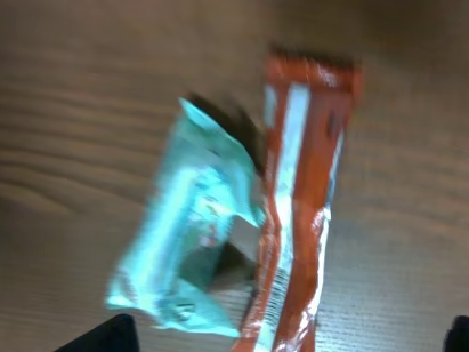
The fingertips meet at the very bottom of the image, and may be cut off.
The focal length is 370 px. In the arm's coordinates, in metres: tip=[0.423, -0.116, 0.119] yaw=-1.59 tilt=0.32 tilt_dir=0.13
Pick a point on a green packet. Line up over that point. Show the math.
Green packet: at (207, 173)
Going straight down, the gripper lands at: (297, 247)
Gap right in the picture: about -0.042 m
Gap up in the picture: about 0.037 m
Picture right, in the arm's axes = (cos(yaw), sin(yaw)) = (cos(-1.59), sin(-1.59)) = (-0.019, -1.000)
Picture up, in the arm's axes = (-sin(yaw), cos(yaw)) = (1.000, -0.019)
Move = gap right * picture right + gap up * picture up = -0.042 * (-0.019, -1.000) + 0.037 * (1.000, -0.019) = (0.038, 0.041) m
Target = tip + move = (0.423, -0.116) + (0.038, 0.041) = (0.461, -0.075) m
Length of the move = sqrt(0.038^2 + 0.041^2) = 0.056 m
Lined up to begin with (within 0.02 m)? 0.056 >= 0.02, so no
